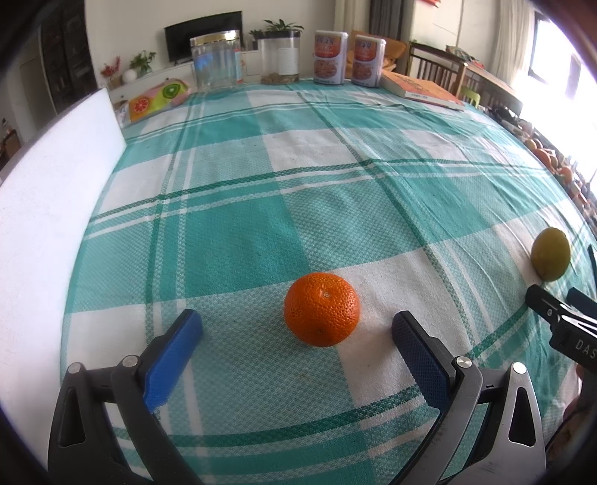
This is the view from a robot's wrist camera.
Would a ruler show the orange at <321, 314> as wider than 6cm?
no

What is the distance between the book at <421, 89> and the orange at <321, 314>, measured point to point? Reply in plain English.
Taking depth into account, the book at <421, 89> and the orange at <321, 314> are 53.1cm apart.

